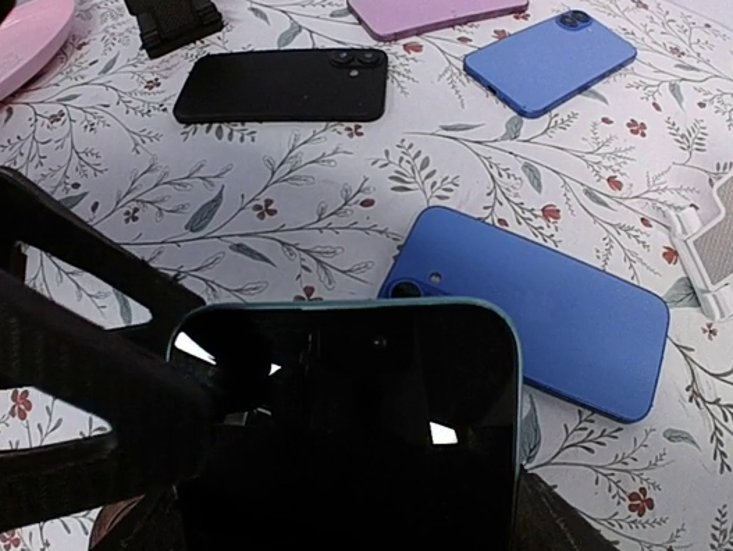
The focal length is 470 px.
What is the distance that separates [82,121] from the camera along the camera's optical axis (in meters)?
0.311

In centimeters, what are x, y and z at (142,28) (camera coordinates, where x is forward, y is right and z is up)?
(32.8, -18.6, 20.7)

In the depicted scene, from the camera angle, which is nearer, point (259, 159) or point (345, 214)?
point (345, 214)

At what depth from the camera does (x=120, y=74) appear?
0.334 m

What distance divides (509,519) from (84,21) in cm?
54.7

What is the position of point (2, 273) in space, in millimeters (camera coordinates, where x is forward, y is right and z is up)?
(52, -50, 0)

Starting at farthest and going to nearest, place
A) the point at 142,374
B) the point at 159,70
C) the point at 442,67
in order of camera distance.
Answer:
the point at 159,70, the point at 442,67, the point at 142,374

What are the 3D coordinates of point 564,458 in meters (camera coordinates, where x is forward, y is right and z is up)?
(0.194, 0.091, -0.084)

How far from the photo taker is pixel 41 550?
17.6cm

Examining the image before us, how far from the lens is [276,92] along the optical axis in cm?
29.7

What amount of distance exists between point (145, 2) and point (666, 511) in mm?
477

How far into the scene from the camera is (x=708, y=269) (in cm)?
21.3

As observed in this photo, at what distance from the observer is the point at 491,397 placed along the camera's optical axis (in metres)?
0.091

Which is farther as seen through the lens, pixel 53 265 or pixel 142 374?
pixel 53 265

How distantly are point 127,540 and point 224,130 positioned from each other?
273 millimetres

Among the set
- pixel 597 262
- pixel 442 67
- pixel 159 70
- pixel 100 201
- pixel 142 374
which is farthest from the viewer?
pixel 159 70

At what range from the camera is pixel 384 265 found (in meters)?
0.243

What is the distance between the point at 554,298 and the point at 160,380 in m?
0.202

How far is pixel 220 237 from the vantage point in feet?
0.836

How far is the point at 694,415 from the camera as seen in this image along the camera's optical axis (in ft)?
0.644

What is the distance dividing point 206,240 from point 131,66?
0.680 ft

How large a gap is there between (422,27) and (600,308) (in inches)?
9.54

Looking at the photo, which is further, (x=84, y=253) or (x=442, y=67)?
(x=442, y=67)
